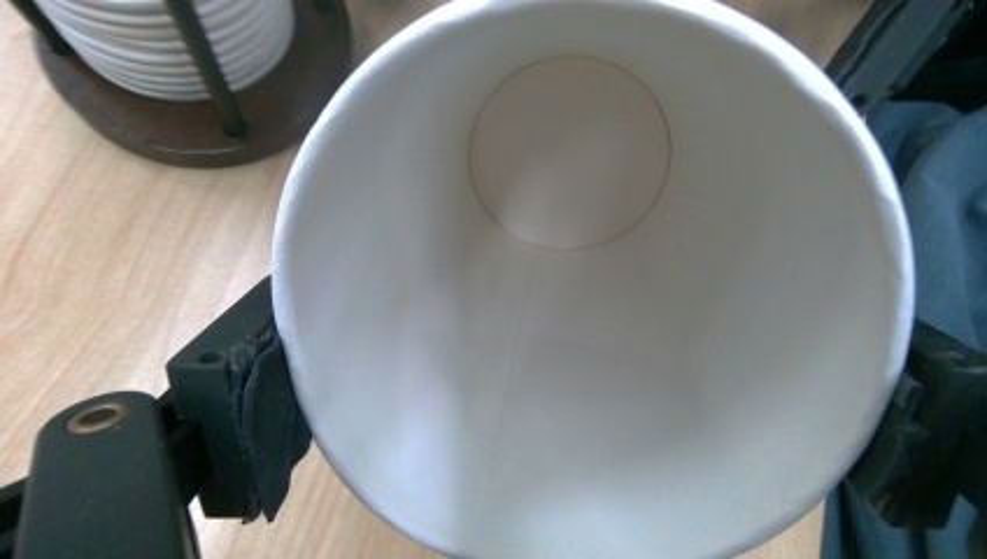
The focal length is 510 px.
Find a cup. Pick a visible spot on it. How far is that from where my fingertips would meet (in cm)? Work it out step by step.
Where the fingertips would meet: pixel (538, 288), depth: about 11.2 cm
Cup: pixel (583, 289), depth: about 13.5 cm
Ahead = object depth - fingertip depth = 13.5 - 11.2 = 2.3 cm
Right of the fingertips: about 1.4 cm
Down from the fingertips: about 0.1 cm
Straight-line distance = sqrt(ahead^2 + right^2 + down^2) = sqrt(2.3^2 + 1.4^2 + 0.1^2) = 2.7 cm
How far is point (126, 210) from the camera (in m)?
0.175
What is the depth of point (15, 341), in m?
0.157
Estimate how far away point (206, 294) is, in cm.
17.2
